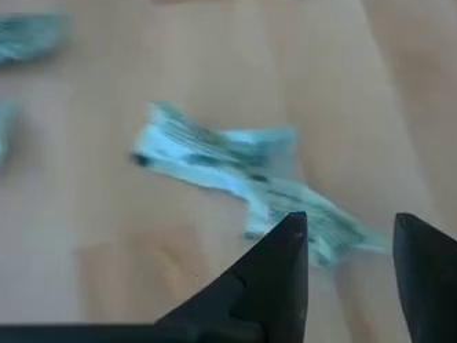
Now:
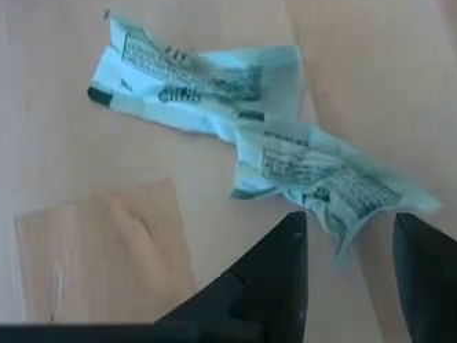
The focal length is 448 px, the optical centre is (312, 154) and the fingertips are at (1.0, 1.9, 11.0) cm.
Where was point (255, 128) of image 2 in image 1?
[260, 187]
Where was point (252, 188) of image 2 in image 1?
[259, 231]
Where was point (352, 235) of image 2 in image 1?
[332, 268]
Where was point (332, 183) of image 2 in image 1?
[317, 229]
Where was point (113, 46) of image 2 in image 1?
[154, 123]
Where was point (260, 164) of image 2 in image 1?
[266, 214]
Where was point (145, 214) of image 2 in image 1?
[174, 250]
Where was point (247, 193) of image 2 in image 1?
[254, 235]
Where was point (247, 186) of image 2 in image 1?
[255, 230]
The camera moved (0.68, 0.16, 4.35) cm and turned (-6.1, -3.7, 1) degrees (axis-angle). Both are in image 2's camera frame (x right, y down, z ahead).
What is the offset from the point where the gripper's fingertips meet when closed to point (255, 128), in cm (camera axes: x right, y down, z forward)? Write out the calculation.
Match in image 1: (260, 187)
Lens distortion: small
With the camera's turn undone = (260, 187) rotated by (6.1, 3.7, -1) degrees = (289, 140)
Parallax in x = 289 - 255 = 34 px
Pixels from centre = 289 - 312 = -23 px
Depth = (focal length * move right - pixels from centre * move ahead) / parallax = (448 * 0.68 - (-23) * 4.35) / 34 = (304.64 - (-100.05)) / 34 = 404.69 / 34 = 11.9 cm
Right of the camera = (x - centre x) * depth / focal length = (255 - 312) * 11.9 / 448 = -1.5 cm
Down from the camera = (y - centre y) * depth / focal length = (128 - 154) * 11.9 / 448 = -0.7 cm
Offset = (right, down, depth) - fingertips = (-1.5, -0.7, 11.9) - (1.0, 1.9, 11.0) = (-2.5, -2.6, 0.9) cm
Would closing now pinch that exact spot? no
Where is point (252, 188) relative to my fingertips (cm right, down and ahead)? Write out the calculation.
Match in image 1: (259, 231)
Lens distortion: small
With the camera's turn undone = (259, 231) rotated by (6.1, 3.7, -1) degrees = (290, 183)
Parallax in x = 290 - 252 = 38 px
Pixels from centre = 290 - 312 = -22 px
Depth = (focal length * move right - pixels from centre * move ahead) / parallax = (448 * 0.68 - (-22) * 4.35) / 38 = (304.64 - (-95.7)) / 38 = 400.34 / 38 = 10.5 cm
Right of the camera = (x - centre x) * depth / focal length = (252 - 312) * 10.5 / 448 = -1.4 cm
Down from the camera = (y - centre y) * depth / focal length = (188 - 154) * 10.5 / 448 = 0.8 cm
Offset = (right, down, depth) - fingertips = (-1.4, 0.8, 10.5) - (1.0, 1.9, 11.0) = (-2.4, -1.1, -0.5) cm
Would closing now pinch that exact spot? maybe
